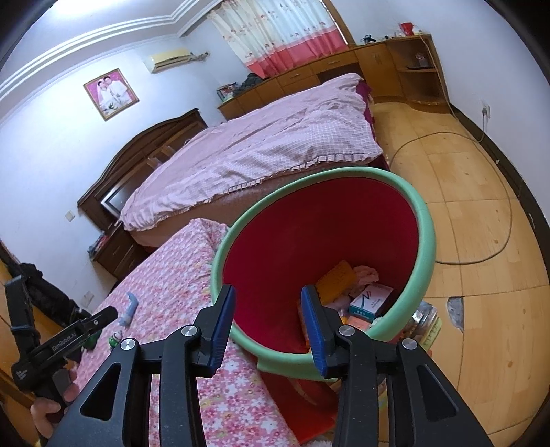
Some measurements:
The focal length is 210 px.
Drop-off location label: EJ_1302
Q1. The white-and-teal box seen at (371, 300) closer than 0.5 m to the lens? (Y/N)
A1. Y

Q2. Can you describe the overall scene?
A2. This is a bedroom with a tiled floor, a bed with a pink checked cover and a framed picture on the wall. In the foreground, black gripper fingers reach toward a round tub with a red inside and a pale green rim that holds a few items. A pink floral cloth lies beside the tub, and wooden cabinets stand under a curtained window at the back.

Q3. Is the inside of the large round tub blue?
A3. No, it's red.

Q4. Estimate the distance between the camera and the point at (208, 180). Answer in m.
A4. The point at (208, 180) sits about 0.922 m away.

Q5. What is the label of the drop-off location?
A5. EJ_1302

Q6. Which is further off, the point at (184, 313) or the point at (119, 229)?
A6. The point at (119, 229).

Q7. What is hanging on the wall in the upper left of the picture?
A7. A framed picture

